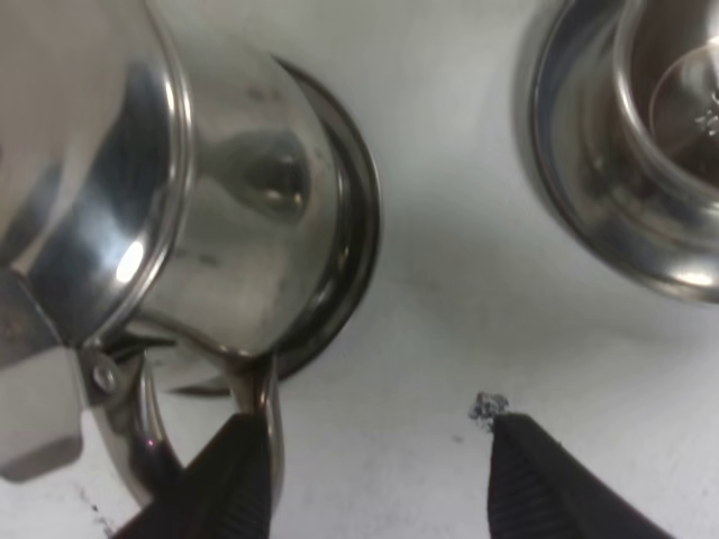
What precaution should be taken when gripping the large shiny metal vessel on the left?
Grip it firmly and keep it upright, as its smooth surface may slip.

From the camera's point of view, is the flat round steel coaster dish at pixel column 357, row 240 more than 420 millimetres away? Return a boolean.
false

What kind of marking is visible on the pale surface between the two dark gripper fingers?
A dark, irregular speckled patch

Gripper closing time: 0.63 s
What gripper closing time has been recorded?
The recorded gripper closing time is 0.63 s.

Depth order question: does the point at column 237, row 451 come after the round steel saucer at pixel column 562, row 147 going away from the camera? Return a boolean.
false

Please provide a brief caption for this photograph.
Shiny metal vessels on a pale surface

